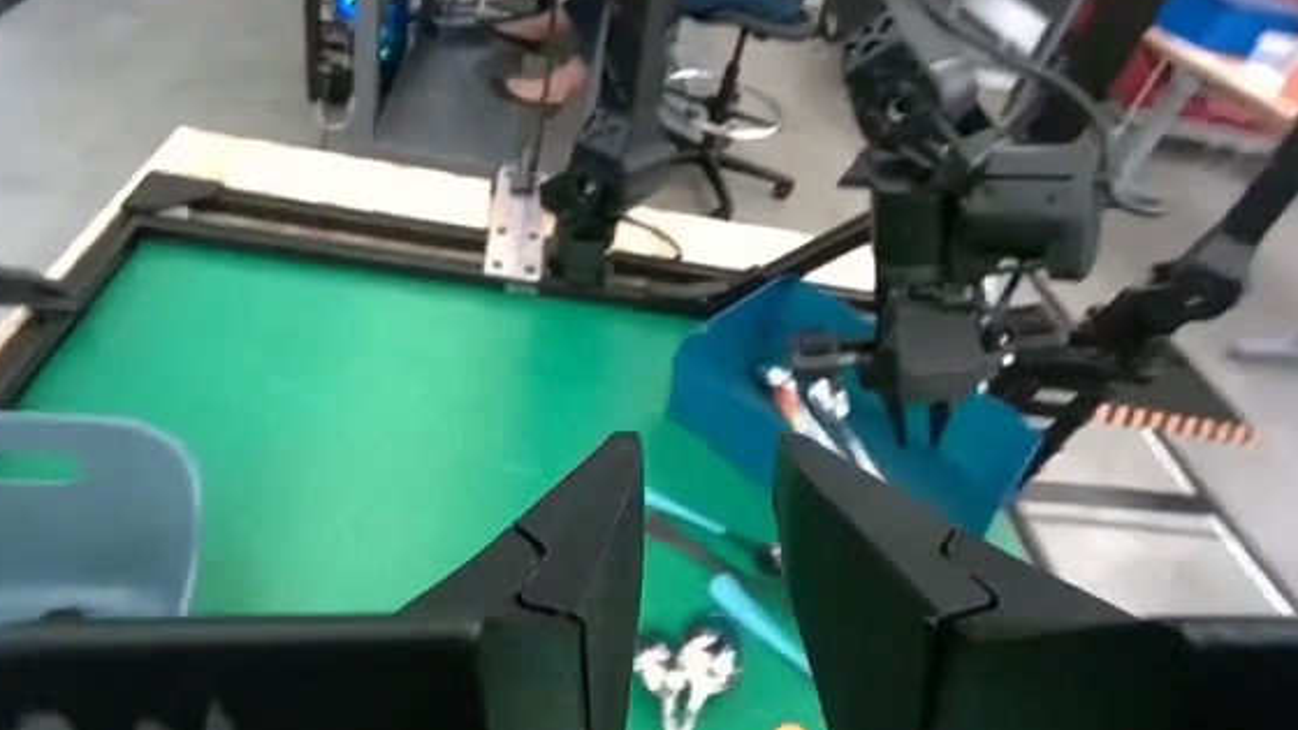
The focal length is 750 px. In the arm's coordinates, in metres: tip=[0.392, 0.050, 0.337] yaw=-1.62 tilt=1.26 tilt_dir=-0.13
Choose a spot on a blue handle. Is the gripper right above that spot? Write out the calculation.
Blue handle: at (749, 615)
Going straight down, the gripper lands: below the image
Gap right in the image ≈ 0.137 m
Gap up in the image ≈ 0.192 m
Image right, in the arm's axes = (cos(yaw), sin(yaw)) = (cos(-1.62), sin(-1.62)) = (-0.049, -0.999)
Image up, in the arm's axes = (-sin(yaw), cos(yaw)) = (0.999, -0.049)
Move = gap right * image right + gap up * image up = 0.137 * (-0.049, -0.999) + 0.192 * (0.999, -0.049) = (0.185, -0.146) m
Goal = tip + move = (0.392, 0.050) + (0.185, -0.146) = (0.577, -0.096) m
Length of the move = sqrt(0.185^2 + (-0.146)^2) = 0.236 m
Lined up (within 0.02 m)? 0.236 >= 0.02, so no
